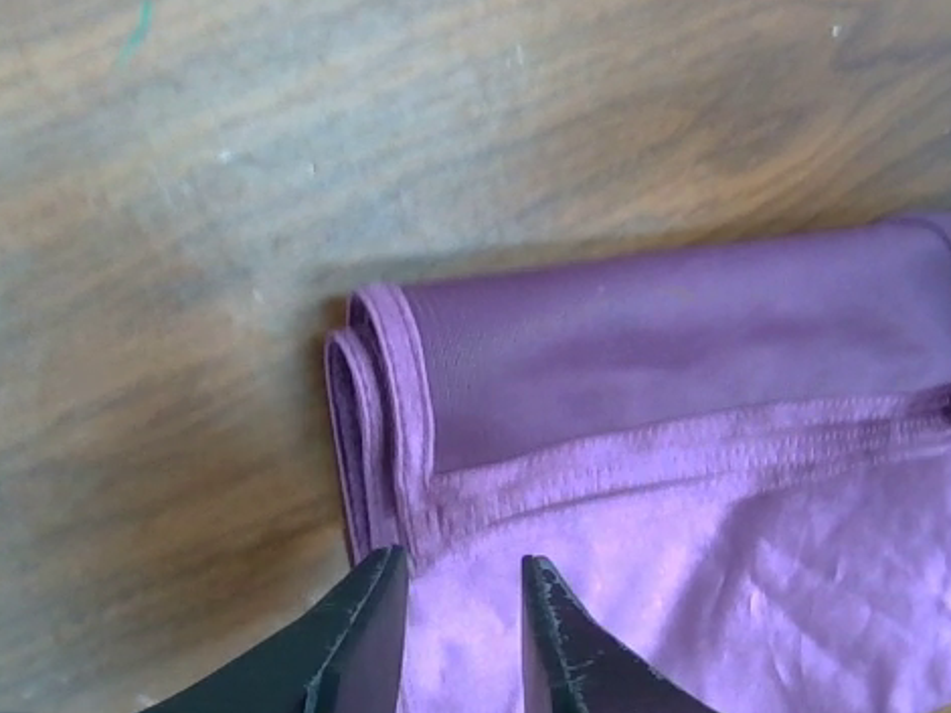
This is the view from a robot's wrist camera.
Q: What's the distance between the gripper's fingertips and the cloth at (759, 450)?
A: From the fingertips, the distance to the cloth at (759, 450) comes to 11.2 cm.
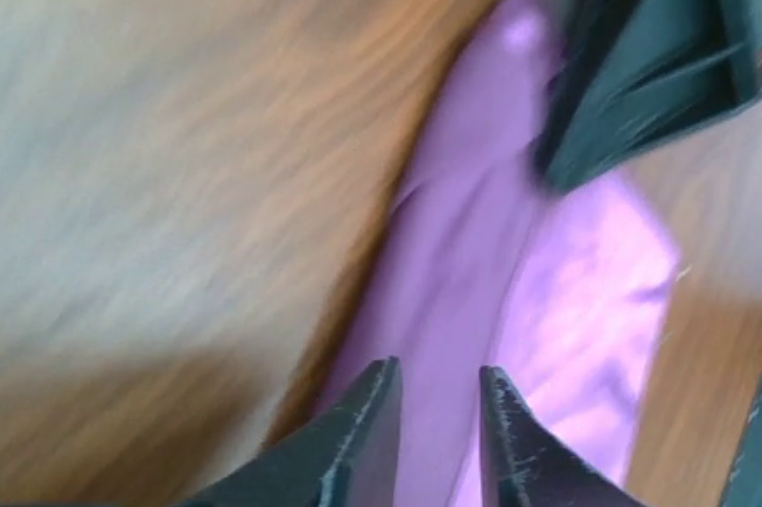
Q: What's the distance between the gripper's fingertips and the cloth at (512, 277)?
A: From the fingertips, the distance to the cloth at (512, 277) comes to 9.9 cm.
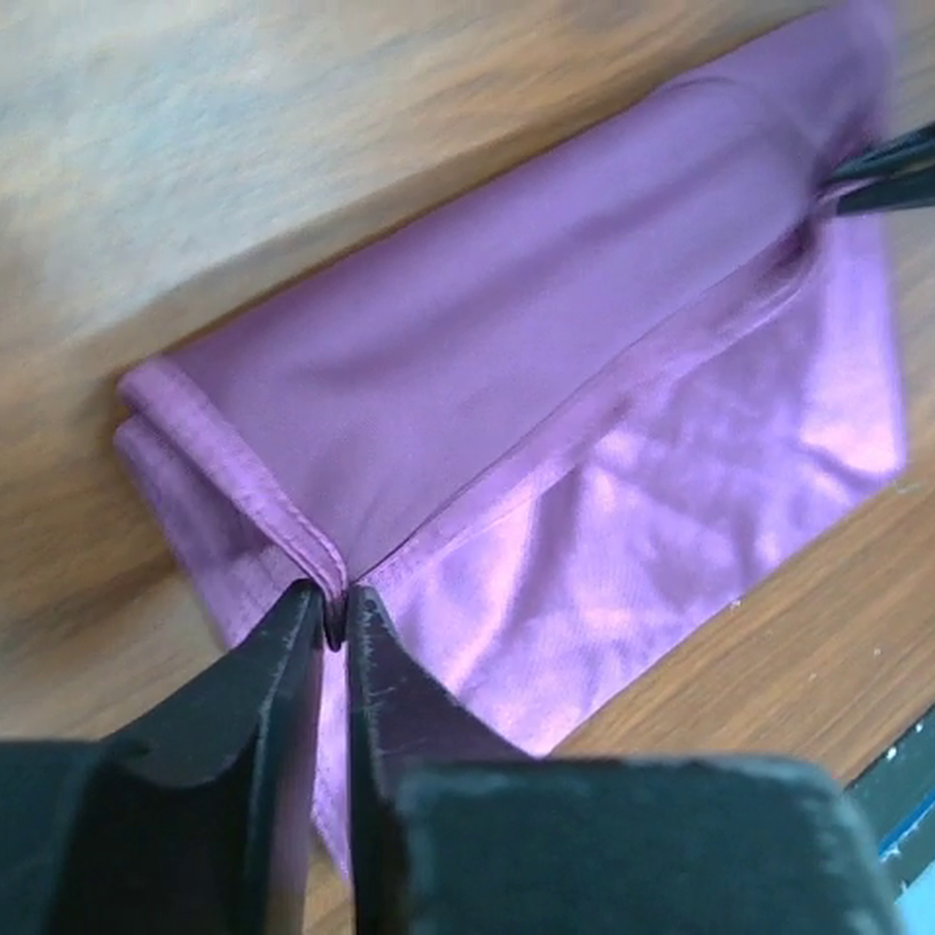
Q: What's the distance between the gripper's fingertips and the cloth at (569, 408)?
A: From the fingertips, the distance to the cloth at (569, 408) comes to 10.3 cm.
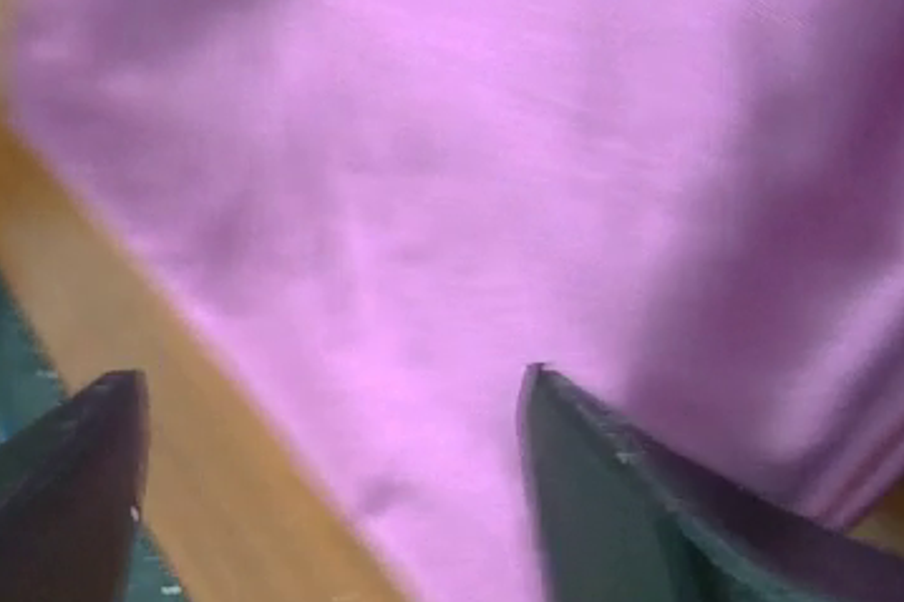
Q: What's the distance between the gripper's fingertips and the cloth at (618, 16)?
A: From the fingertips, the distance to the cloth at (618, 16) comes to 7.0 cm.
